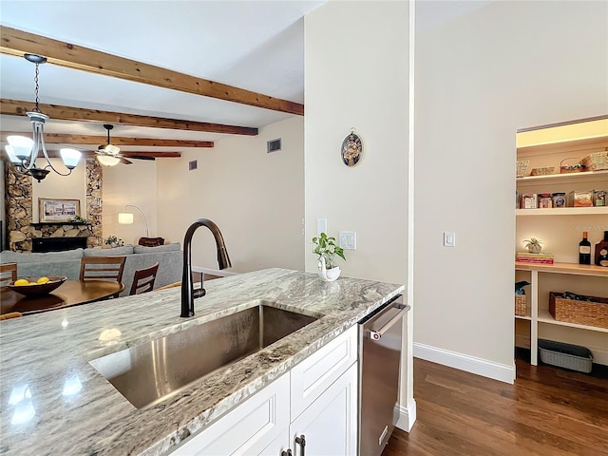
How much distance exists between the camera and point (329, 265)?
1.82 m

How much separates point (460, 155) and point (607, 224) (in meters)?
1.30

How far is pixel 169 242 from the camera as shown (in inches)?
329

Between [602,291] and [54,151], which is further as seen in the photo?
[54,151]

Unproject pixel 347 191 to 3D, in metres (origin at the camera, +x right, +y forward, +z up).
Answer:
(0.31, 2.13, 0.26)

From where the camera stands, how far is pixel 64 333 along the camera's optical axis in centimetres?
99

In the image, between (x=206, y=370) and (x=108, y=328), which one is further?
(x=206, y=370)

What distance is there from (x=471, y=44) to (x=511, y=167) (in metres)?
1.12

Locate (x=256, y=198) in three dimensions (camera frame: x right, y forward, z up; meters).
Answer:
(-0.92, 5.85, 0.59)

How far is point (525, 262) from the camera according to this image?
262 centimetres

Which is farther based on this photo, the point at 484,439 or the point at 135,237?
the point at 135,237

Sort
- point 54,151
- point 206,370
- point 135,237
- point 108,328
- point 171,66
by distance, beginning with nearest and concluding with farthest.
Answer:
point 108,328 < point 206,370 < point 171,66 < point 54,151 < point 135,237

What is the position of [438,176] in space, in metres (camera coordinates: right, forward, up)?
(1.23, 2.73, 0.47)

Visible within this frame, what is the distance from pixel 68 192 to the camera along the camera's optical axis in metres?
7.40

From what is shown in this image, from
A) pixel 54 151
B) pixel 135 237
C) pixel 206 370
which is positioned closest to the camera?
pixel 206 370

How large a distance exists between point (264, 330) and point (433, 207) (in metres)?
2.03

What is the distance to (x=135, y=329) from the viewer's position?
1.02 meters

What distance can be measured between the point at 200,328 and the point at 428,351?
235 cm

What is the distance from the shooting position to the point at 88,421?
57cm

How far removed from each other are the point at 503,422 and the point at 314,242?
5.43 feet

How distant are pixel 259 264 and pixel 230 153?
255 cm

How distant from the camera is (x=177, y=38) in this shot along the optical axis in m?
2.62

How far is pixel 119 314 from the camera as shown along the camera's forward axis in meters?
1.17
